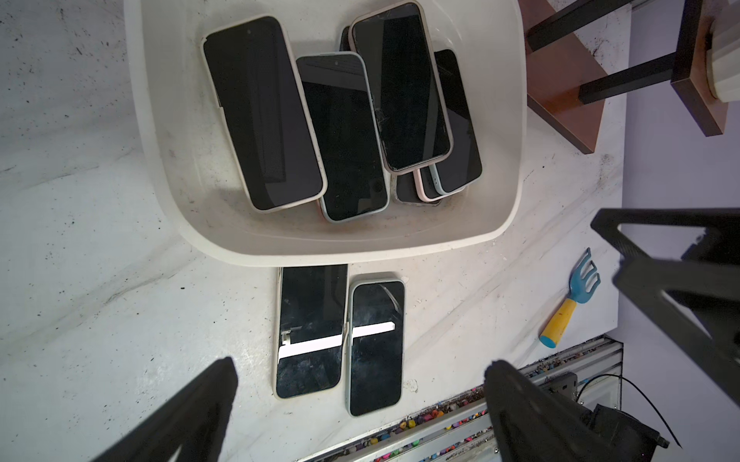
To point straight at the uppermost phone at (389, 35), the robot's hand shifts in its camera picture up.
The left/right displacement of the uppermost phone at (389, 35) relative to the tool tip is 2.5cm right.
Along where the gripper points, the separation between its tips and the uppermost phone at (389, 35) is 25.0cm.
